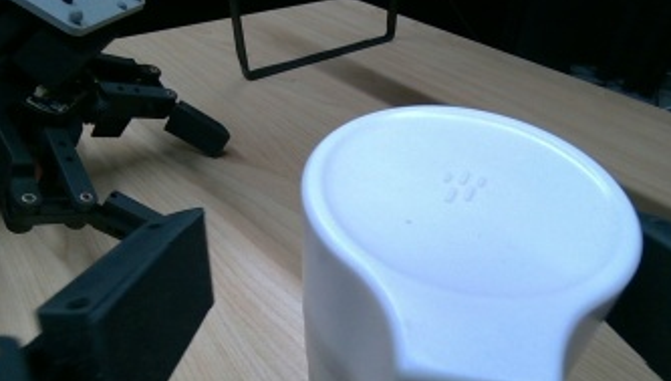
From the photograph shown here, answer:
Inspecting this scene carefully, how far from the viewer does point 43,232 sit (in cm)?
22.6

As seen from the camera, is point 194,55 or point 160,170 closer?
point 160,170

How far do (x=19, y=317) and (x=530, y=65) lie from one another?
0.465 meters

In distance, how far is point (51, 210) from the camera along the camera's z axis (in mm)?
183

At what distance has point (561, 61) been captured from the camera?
178.8 cm

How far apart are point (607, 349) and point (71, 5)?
0.869 ft

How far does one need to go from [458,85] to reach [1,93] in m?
0.333

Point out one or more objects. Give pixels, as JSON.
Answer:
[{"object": "white-lidded jar", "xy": [468, 246]}]

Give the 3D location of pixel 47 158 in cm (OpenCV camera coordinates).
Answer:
(-12.6, -1.4, 19.8)

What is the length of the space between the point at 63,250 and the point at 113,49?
271 millimetres

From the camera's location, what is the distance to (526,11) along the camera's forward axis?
1.588m

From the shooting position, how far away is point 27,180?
0.588 feet

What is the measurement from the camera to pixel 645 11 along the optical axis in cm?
165.5

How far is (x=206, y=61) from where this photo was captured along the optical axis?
411 mm

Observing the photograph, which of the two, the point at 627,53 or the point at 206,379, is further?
the point at 627,53

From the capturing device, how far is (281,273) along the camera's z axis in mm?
211

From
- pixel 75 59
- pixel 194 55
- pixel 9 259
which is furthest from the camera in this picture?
pixel 194 55

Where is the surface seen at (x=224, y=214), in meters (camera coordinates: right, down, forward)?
(-0.060, 0.013, 0.243)
